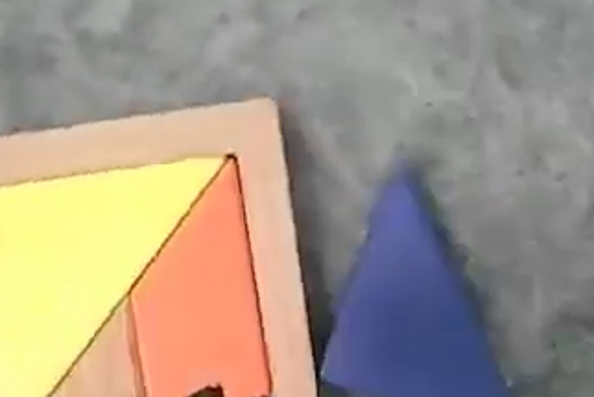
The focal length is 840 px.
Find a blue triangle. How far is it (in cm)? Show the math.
Position in the image: (415, 331)
Endpoints: (323, 367), (479, 305)
Apparent size = sqrt((479 - 323)^2 + (367 - 305)^2) = 168 px
Physical size ≈ 3.4 cm
Depth = focal length * physical size / apparent size = 840 * 3.4 / 168 = 17.0 cm
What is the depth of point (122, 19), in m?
0.176
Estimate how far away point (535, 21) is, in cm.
17.4
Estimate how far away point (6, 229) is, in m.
0.170
